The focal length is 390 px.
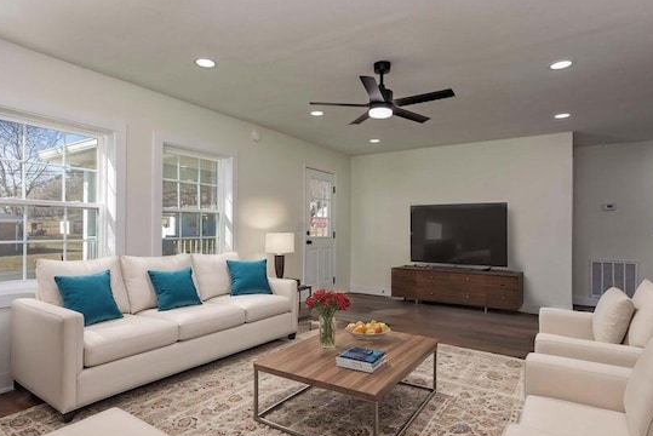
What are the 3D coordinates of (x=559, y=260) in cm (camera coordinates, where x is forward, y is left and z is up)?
(566, -329, -61)

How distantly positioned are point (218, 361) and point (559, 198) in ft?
16.5

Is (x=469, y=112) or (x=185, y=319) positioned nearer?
(x=185, y=319)

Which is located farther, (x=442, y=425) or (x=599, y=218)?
(x=599, y=218)

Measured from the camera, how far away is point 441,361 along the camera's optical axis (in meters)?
3.54

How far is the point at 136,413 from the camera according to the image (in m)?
2.51

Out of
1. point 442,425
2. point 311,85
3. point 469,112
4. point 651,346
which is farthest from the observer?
point 469,112

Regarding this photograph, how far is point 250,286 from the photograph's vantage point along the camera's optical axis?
13.3 feet

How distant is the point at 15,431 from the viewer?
2271mm

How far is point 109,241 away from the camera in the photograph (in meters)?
3.64

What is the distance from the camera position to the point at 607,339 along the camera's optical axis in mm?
2361

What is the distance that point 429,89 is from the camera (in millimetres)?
3855

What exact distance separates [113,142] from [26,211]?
94cm

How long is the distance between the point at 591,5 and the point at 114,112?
149 inches

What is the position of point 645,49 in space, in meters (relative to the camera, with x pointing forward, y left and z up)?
(3.02, -2.38, 1.26)

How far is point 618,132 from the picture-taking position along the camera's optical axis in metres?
5.58

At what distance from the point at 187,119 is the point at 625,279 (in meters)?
6.78

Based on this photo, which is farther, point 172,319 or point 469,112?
point 469,112

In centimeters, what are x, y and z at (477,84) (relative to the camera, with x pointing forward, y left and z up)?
(375, -142, 126)

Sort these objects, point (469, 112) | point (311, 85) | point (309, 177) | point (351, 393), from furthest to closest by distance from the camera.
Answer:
1. point (309, 177)
2. point (469, 112)
3. point (311, 85)
4. point (351, 393)

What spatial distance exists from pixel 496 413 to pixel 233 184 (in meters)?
3.62

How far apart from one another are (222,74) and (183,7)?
1.05 metres

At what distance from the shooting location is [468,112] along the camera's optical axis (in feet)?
15.1
